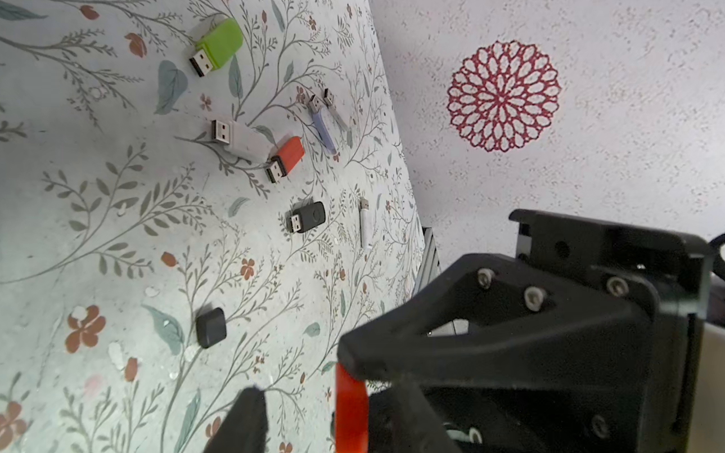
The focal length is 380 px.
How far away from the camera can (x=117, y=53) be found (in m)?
0.174

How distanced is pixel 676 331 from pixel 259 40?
0.297 m

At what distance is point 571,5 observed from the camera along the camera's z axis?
0.551 m

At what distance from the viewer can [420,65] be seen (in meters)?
0.647

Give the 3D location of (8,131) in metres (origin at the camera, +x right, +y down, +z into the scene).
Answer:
(-0.134, -0.034, 0.132)

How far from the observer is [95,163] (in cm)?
16.2

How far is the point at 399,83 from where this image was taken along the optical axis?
2.196ft

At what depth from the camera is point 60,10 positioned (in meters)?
0.150

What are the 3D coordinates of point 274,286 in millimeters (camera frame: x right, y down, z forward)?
(-66, 40, 278)

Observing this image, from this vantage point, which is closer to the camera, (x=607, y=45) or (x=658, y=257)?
(x=658, y=257)

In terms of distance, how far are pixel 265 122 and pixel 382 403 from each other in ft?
0.746

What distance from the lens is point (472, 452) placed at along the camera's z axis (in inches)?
4.28

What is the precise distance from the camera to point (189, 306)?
8.12 inches

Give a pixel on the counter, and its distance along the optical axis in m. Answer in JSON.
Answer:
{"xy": [2, 207], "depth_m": 0.129}

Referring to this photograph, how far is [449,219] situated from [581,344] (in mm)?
678

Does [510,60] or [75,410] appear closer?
[75,410]

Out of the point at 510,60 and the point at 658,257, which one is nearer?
the point at 658,257

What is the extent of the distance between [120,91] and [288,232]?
0.156 metres
